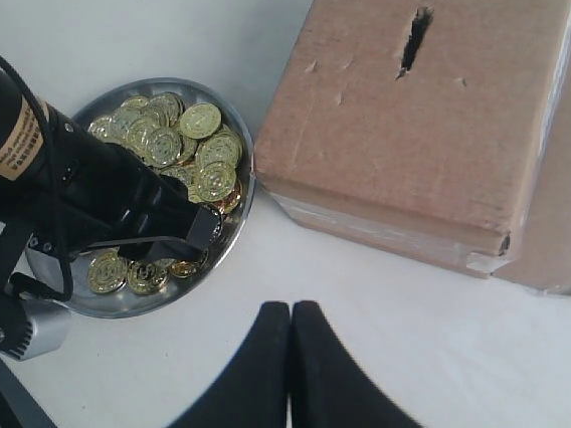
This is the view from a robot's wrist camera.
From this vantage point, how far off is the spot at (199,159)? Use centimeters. ~38.0 cm
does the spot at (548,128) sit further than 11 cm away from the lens Yep
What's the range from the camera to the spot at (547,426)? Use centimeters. ~28.1 cm
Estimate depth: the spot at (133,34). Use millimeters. ~484 mm
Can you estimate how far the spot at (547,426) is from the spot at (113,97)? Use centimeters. ~40.2 cm
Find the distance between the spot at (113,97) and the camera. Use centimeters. ~43.7 cm
